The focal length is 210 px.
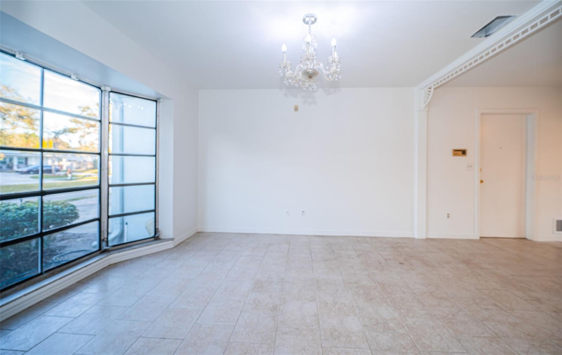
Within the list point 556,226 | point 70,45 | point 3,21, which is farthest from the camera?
point 556,226

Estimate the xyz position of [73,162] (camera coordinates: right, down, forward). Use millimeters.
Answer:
(-2499, -180, 2541)

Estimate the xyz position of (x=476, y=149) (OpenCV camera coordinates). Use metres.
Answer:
(3.63, -0.51, 3.90)

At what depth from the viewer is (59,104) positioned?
2.34 m

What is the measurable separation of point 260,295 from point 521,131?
5419mm

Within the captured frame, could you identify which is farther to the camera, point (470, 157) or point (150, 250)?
point (470, 157)

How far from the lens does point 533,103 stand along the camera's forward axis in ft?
12.5

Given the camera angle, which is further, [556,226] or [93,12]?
[556,226]

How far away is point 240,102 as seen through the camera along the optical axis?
4195mm

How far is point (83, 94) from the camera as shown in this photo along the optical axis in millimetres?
2611

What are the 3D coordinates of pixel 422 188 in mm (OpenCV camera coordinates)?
(2633, 206, 3920)

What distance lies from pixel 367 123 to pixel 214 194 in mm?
3321

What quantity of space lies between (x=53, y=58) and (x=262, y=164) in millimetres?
2967

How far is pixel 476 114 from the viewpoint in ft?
12.8

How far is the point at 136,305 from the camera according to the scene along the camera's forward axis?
6.41 ft

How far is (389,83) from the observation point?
3.82 metres

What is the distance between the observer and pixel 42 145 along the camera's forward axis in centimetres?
220

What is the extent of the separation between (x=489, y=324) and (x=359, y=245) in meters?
1.87

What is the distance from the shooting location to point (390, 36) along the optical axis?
7.86ft

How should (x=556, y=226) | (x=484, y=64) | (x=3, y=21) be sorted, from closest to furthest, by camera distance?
1. (x=3, y=21)
2. (x=484, y=64)
3. (x=556, y=226)

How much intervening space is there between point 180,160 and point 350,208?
3.25 metres

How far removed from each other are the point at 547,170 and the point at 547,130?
716 millimetres

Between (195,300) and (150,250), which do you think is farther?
(150,250)
